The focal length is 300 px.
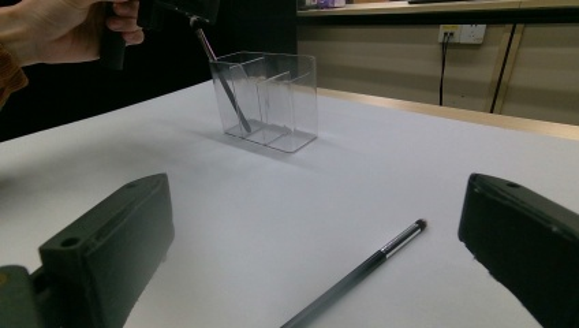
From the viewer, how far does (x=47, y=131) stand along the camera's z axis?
491mm

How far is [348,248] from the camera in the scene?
21.7 cm

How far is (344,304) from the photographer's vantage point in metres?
0.179

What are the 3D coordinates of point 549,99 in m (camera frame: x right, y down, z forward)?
(1.048, -0.259, 1.184)

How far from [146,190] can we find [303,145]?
295mm

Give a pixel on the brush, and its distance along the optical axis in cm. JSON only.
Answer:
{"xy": [362, 268], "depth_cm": 19.6}

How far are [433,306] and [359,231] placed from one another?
0.072 m

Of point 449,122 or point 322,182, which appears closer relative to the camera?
point 322,182

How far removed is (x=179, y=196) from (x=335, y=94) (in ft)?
1.328

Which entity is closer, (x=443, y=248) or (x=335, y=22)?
(x=443, y=248)

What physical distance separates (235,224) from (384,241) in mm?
120

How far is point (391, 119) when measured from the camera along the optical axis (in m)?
0.413

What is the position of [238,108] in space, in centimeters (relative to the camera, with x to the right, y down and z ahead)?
(-6.3, -6.9, 37.1)

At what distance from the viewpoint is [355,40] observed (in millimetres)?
1537

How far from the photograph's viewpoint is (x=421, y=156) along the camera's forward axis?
1.050 ft

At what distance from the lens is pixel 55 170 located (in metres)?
0.367

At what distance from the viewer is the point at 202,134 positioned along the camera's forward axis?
42.3cm

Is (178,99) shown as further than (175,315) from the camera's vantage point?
Yes
